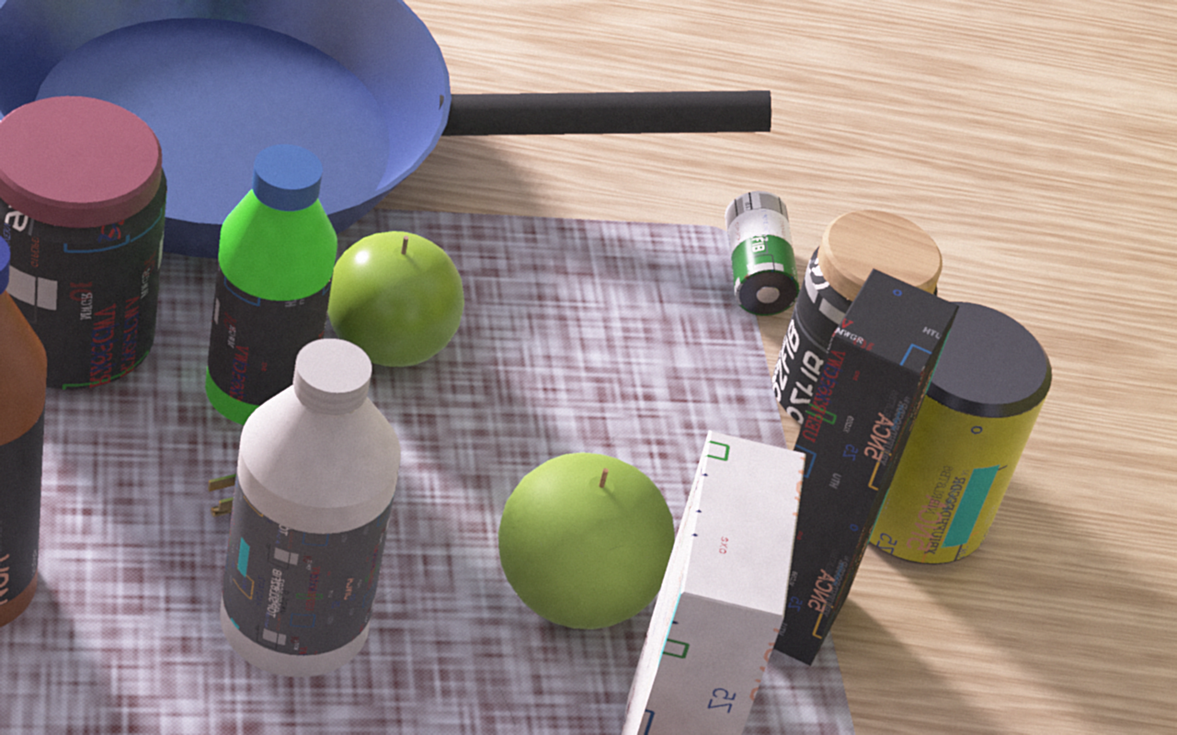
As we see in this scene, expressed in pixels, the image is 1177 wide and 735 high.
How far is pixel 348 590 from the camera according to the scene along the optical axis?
1.08 meters

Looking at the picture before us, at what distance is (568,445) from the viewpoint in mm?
1242

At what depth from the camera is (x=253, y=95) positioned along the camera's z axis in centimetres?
137.8

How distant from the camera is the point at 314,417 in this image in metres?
1.03

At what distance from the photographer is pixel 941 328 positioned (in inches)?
41.78

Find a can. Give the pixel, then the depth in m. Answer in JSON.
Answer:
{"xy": [965, 439], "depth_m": 1.163}

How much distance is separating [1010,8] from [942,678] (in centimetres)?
53.8

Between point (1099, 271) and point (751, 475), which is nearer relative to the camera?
point (751, 475)

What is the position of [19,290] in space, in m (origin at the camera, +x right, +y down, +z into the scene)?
(-0.256, -0.035, 1.162)

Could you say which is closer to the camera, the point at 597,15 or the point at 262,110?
the point at 262,110

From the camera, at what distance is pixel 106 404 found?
1207mm

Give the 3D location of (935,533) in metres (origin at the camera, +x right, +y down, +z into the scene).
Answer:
(0.162, 0.078, 1.207)

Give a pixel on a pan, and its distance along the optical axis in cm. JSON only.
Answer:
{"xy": [301, 94], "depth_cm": 138.5}

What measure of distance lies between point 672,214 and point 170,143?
266 mm

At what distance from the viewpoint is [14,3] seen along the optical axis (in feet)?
4.39

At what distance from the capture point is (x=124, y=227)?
1.15 meters

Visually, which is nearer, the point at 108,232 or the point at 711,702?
the point at 711,702

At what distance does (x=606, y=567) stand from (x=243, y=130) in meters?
0.37

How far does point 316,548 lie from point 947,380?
299 millimetres
